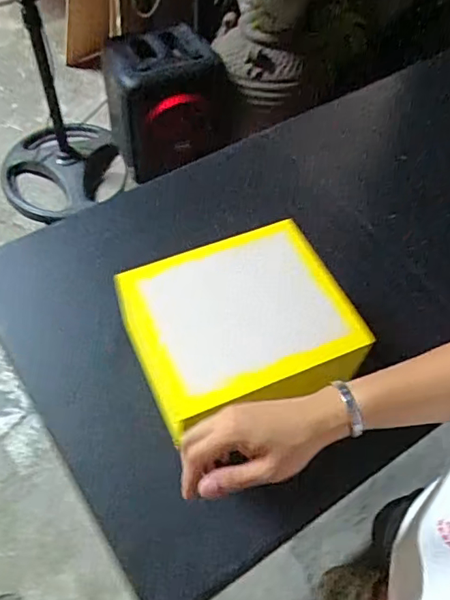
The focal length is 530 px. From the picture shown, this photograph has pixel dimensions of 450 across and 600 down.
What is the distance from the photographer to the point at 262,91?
149.9cm

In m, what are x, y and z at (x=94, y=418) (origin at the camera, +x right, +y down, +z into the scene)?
(-0.189, 0.171, 0.750)

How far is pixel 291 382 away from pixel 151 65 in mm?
980

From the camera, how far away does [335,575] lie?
1241 millimetres

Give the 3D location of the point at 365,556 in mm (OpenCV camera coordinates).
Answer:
(346, 630, 1281)

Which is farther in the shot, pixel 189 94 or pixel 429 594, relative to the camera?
pixel 189 94

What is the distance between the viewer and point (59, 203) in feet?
6.300

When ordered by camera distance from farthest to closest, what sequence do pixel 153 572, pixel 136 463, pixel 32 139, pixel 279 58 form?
pixel 32 139
pixel 279 58
pixel 136 463
pixel 153 572

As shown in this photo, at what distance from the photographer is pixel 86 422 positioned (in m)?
0.741

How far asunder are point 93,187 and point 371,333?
148.0 centimetres

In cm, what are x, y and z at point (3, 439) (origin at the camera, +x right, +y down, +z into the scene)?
(-60.4, 38.0, 140.5)

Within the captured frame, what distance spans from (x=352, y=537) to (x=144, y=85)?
4.024 feet

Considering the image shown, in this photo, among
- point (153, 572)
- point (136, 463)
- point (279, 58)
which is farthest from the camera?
point (279, 58)

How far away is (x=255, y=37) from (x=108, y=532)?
50.67 inches

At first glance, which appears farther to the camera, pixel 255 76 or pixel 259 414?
pixel 255 76

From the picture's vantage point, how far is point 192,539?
63.3 cm

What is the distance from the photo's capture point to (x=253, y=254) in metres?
0.724

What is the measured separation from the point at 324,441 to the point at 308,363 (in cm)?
17.2

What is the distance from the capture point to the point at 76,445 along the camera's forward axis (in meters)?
0.706

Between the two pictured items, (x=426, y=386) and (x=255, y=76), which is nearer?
(x=426, y=386)

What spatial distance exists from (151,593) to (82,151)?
1690mm

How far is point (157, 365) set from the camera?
2.078 feet

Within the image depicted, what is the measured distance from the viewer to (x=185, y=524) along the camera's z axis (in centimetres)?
64.4
